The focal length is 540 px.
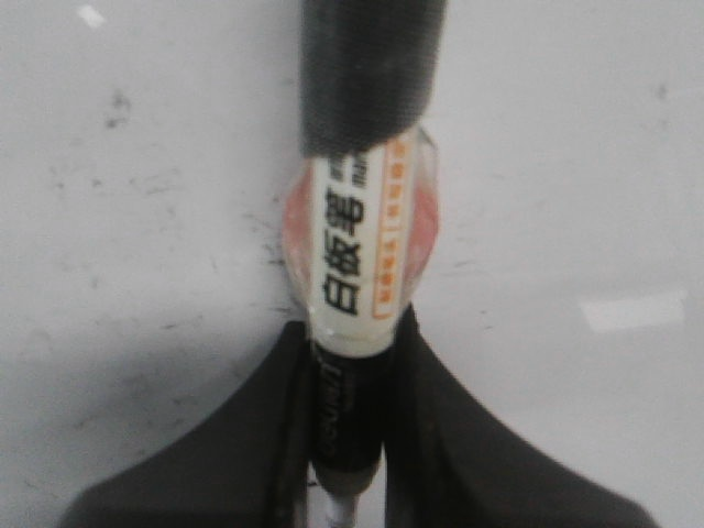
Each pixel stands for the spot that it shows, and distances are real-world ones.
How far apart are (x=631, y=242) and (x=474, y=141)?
0.042 metres

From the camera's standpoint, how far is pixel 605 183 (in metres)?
0.110

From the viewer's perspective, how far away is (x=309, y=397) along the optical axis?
9.8 cm

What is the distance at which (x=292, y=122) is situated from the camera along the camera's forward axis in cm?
10.5

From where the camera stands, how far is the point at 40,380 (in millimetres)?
134

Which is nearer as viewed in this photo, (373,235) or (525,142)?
(373,235)

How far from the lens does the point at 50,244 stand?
117 mm

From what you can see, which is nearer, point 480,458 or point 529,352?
point 480,458

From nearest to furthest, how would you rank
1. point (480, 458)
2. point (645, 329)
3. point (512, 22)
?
1. point (480, 458)
2. point (512, 22)
3. point (645, 329)

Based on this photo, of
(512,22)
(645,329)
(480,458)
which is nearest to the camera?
(480,458)

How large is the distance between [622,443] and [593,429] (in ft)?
0.033

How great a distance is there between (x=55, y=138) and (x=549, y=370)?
0.121 meters

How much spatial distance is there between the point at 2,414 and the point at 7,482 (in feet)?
0.087

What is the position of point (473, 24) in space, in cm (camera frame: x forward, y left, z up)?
(9.7, -2.2, 3.8)

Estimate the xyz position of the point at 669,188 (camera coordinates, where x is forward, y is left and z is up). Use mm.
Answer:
(111, -64, 10)

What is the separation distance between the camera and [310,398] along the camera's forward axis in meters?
0.099

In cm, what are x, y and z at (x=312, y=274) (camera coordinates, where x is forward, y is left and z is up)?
(8.9, 0.7, -0.6)

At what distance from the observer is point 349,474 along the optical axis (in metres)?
0.107

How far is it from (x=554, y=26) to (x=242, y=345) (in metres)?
0.094

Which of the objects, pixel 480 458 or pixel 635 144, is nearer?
pixel 480 458

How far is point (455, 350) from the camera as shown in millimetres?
129

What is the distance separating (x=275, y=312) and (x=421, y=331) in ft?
0.113

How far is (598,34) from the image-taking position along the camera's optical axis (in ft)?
0.320
